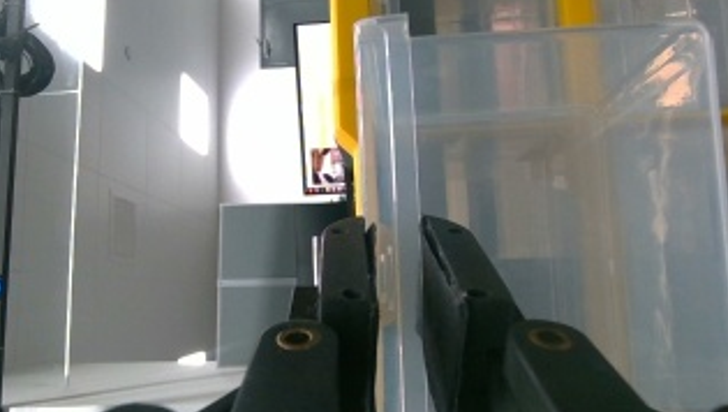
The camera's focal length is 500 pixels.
How far away from the viewer does the point at [33, 295] sit? In feet, please. A rough figure will do. Number only.
7
Determine whether the point at [451, 343] is positioned farther from the camera than the point at [340, 209]. True or false?
false
Give the depth of the point at [26, 216] relative to the camera. In feet, please. A rough figure will do. Number only.
7
